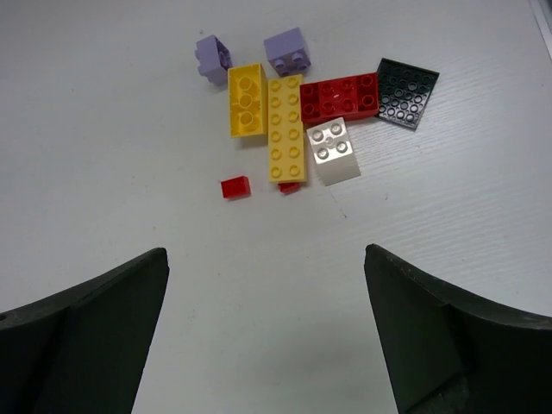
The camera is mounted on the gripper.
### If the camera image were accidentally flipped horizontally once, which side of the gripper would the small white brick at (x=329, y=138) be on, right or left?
Left.

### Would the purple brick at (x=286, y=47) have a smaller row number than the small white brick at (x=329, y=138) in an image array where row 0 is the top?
Yes.

